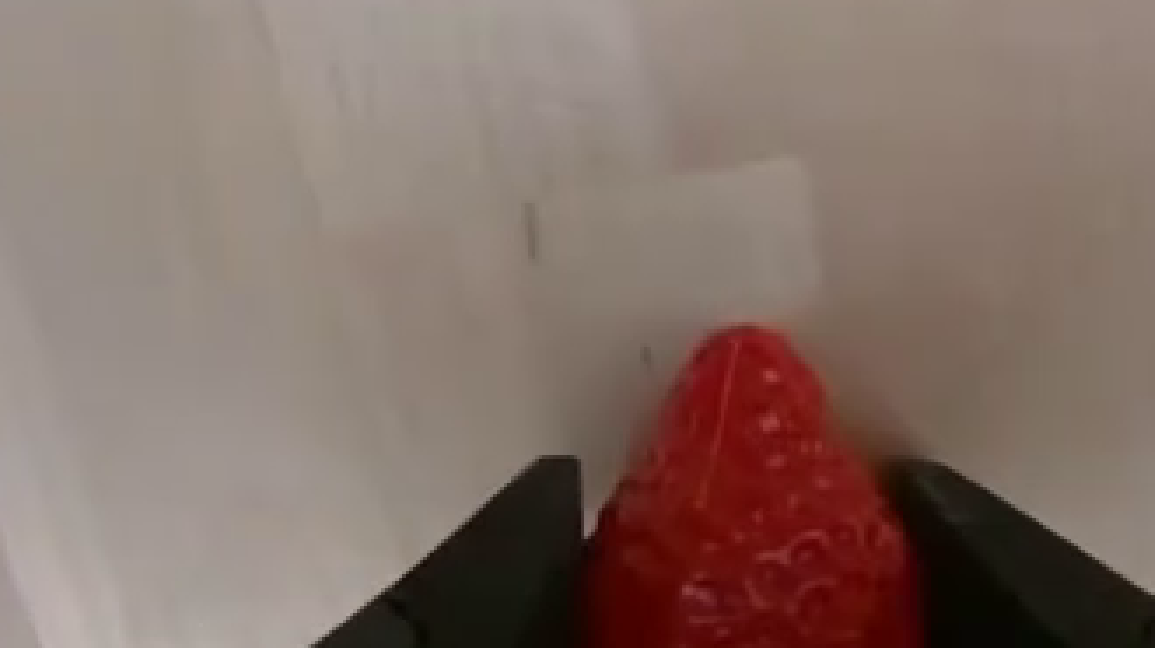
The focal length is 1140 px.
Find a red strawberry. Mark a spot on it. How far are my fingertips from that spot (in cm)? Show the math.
Where the fingertips would meet: pixel (738, 511), depth: about 11.0 cm
Red strawberry: pixel (750, 593), depth: about 8.3 cm
Forward = object depth - fingertip depth = 8.3 - 11.0 = -2.7 cm
Right of the fingertips: about -0.1 cm
Down from the fingertips: about 0.2 cm
Distance = sqrt(forward^2 + right^2 + down^2) = sqrt((-2.7)^2 + (-0.1)^2 + 0.2^2) = 2.7 cm
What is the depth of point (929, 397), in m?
0.103
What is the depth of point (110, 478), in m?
0.118
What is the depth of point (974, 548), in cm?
8.4
